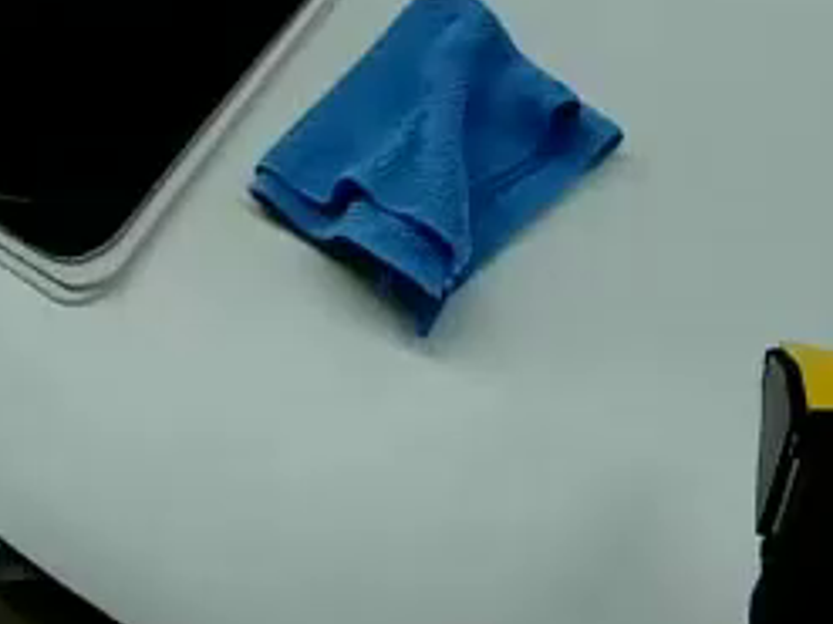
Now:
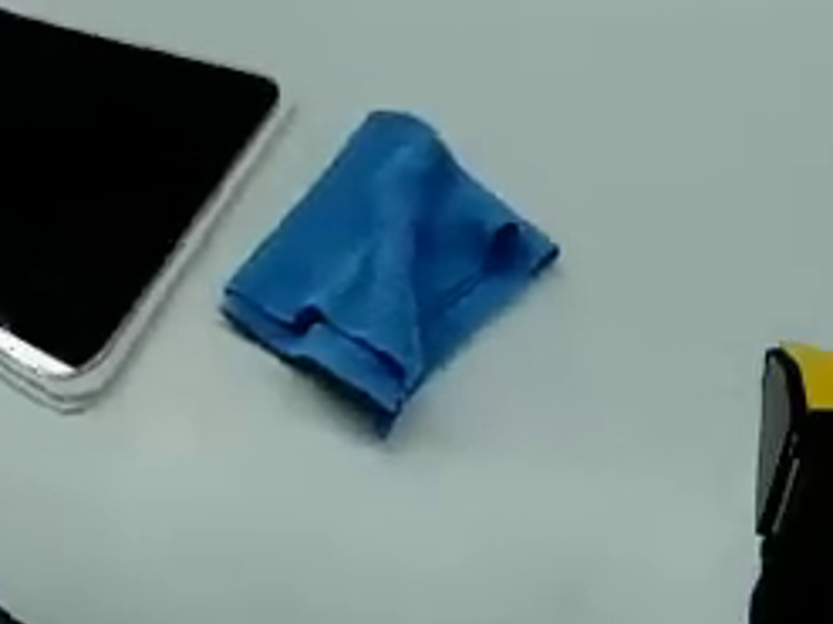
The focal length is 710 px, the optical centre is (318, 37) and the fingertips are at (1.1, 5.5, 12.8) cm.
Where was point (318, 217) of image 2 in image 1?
[361, 91]
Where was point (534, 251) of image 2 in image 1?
[596, 135]
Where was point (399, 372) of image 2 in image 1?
[447, 254]
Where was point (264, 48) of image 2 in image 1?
out of view
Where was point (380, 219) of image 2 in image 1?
[429, 84]
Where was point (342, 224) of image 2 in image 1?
[387, 97]
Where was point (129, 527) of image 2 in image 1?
[135, 435]
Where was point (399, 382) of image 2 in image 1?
[446, 266]
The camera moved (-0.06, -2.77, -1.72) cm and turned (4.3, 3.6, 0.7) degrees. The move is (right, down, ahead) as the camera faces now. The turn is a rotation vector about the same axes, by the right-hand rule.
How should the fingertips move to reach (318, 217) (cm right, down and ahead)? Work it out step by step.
In image 1: (361, 91)
Lens distortion: small
With the camera's turn undone = (361, 91) rotated by (-4.3, -3.6, -0.7) degrees = (317, 145)
Disparity in y = 145 - 217 = -72 px
Pixels from centre = 145 - 37 = 108 px
Depth = (focal length × move down - pixels from centre × move ahead) / disparity = (710 × (-2.77) - 108 × (-1.72)) / (-72) = (-1966.7 - (-185.76)) / (-72) = -1780.94 / (-72) = 24.7 cm
Right of the camera = (x - centre x) × depth / focal length = (318 - 318) × 24.7 / 710 = 0.0 cm
Down from the camera = (y - centre y) × depth / focal length = (217 - 37) × 24.7 / 710 = 6.3 cm
From the fingertips = (right, down, depth) - fingertips = (0.0, 6.3, 24.7) - (1.1, 5.5, 12.8) = (-1.1, 0.8, 11.9) cm
Is that point where the fingertips would close? no
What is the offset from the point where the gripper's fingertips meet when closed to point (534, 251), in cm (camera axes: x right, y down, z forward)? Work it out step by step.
In image 1: (596, 135)
Lens distortion: too large to triangulate
Estimated depth ≈ 22.1 cm
Right of the camera ≈ 7.2 cm
Down from the camera ≈ 7.1 cm
From the fingertips = (right, down, depth) - fingertips = (7.2, 7.1, 22.1) - (1.1, 5.5, 12.8) = (6.1, 1.6, 9.3) cm
Is that point where the fingertips would close? no
